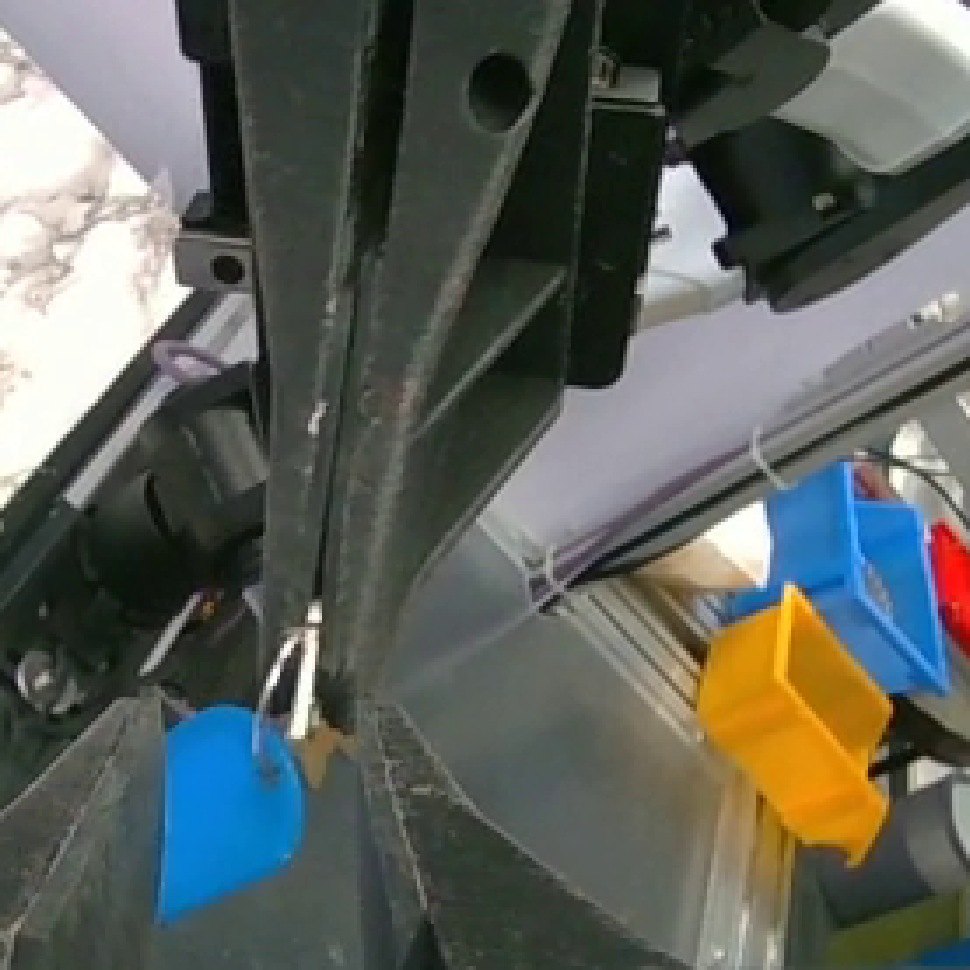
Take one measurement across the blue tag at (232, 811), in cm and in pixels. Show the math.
Real size ≈ 2.2 cm
Edge pixels: (229, 890), (237, 708)
Size in pixels = √((237 − 229)² + (890 − 708)²) = 182 px
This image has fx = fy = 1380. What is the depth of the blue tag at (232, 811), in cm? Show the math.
Depth = focal length × real size / size in pixels = 1380 × 2.2 / 182 = 16.7 cm
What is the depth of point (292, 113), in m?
0.17
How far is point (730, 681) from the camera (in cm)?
103.3
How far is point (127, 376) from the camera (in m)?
0.76
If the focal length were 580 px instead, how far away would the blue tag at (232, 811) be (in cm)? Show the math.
Depth = focal length × real size / size in pixels = 580 × 2.2 / 182 = 7.0 cm
